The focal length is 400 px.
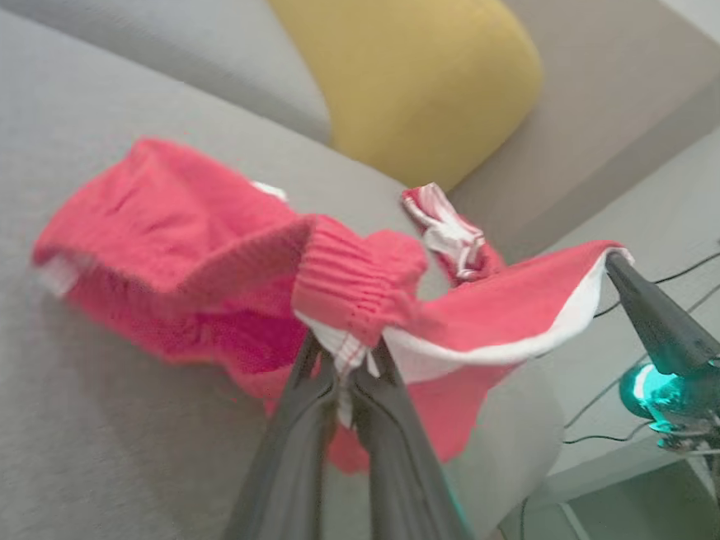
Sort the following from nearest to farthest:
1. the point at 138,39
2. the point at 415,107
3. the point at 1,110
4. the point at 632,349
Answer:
1. the point at 1,110
2. the point at 138,39
3. the point at 415,107
4. the point at 632,349

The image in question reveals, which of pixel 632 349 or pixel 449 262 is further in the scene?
pixel 632 349

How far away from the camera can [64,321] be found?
0.179m

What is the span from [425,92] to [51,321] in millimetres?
734

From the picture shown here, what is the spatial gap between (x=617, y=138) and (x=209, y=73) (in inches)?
30.63

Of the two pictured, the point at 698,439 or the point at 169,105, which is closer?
the point at 698,439

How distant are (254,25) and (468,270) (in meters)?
0.606

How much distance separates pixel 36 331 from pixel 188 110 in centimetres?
26.3

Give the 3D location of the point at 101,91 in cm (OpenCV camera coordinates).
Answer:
(-19.5, -13.5, 29.7)

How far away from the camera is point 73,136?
24.9 centimetres

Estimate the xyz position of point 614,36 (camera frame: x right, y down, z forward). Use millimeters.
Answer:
(523, -480, 848)

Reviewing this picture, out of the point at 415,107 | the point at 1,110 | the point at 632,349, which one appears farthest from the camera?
the point at 632,349

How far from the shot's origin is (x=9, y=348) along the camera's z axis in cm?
15.8

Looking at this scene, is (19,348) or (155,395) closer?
(19,348)

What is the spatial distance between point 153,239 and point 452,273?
0.426 m

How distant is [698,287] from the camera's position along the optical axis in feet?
2.938

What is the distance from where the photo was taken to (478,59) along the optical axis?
73.5 cm

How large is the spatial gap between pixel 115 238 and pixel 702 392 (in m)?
0.332

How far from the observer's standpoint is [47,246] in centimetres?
17.0

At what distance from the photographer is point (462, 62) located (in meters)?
0.737

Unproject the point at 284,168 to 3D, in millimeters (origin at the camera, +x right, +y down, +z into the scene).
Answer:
(-78, -104, 416)

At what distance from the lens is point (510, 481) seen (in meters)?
0.401

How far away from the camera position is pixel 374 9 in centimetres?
85.3
